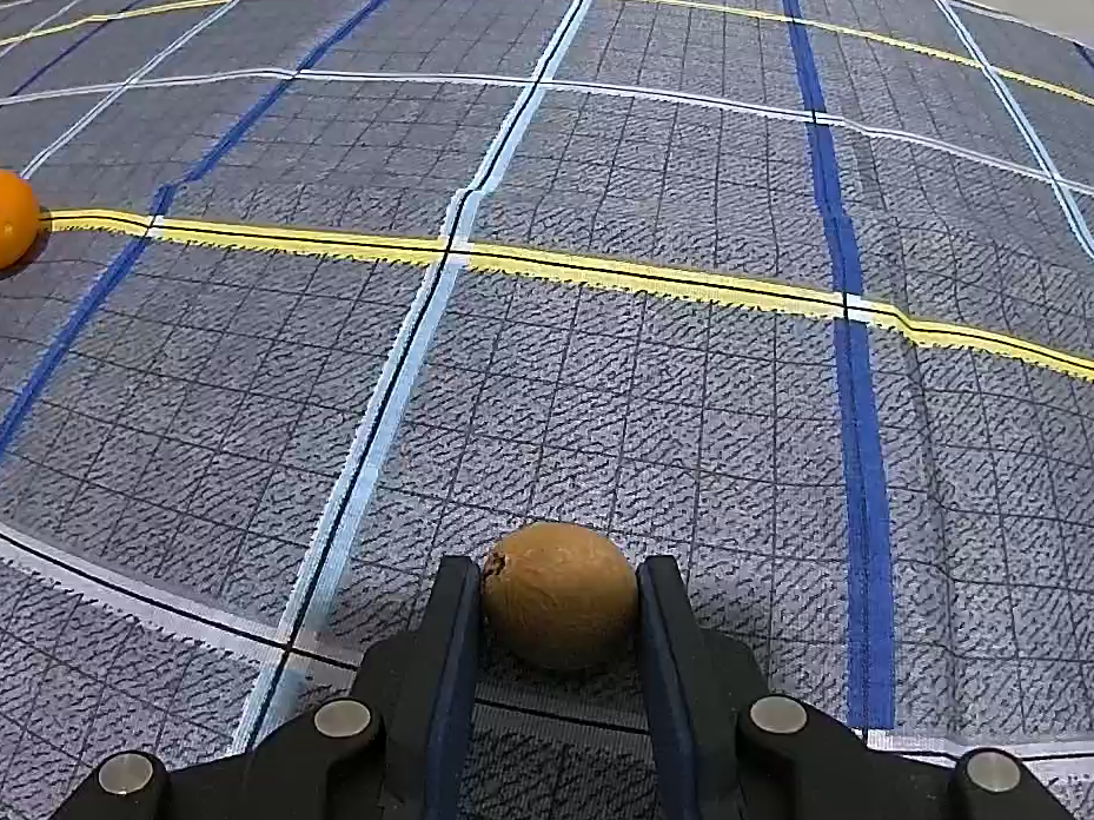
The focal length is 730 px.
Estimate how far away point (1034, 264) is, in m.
0.189
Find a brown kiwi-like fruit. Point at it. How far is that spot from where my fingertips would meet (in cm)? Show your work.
Where the fingertips would meet: pixel (558, 595), depth ≈ 12.9 cm
Brown kiwi-like fruit: pixel (556, 586), depth ≈ 10.8 cm
Forward = object depth - fingertip depth = 10.8 - 12.9 = -2.1 cm
Right of the fingertips ≈ -0.1 cm
Down from the fingertips ≈ -0.8 cm
Distance = sqrt(forward^2 + right^2 + down^2) = sqrt((-2.1)^2 + (-0.1)^2 + (-0.8)^2) = 2.2 cm
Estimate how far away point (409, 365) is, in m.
0.164
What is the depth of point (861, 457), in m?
0.146
